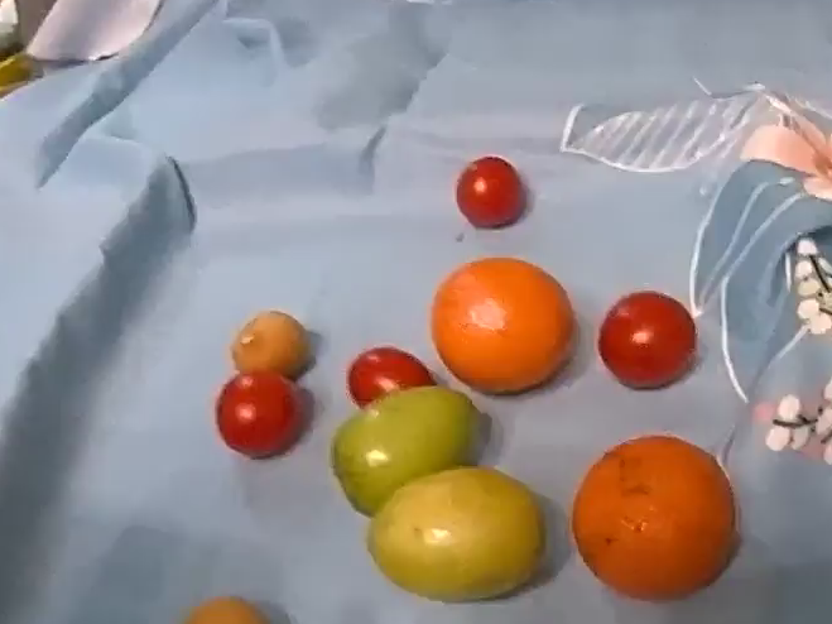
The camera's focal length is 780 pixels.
Q: If the round tomato near column 376, row 373 is towed to the left on screen, is it being pulled toward the red tomato near column 650, row 334?
[1] no
[2] yes
A: 1
Q: After img = np.flipud(img), which side of the red tomato near column 650, row 334 is the round tomato near column 376, row 373 on, left or right?
[1] left
[2] right
A: 1
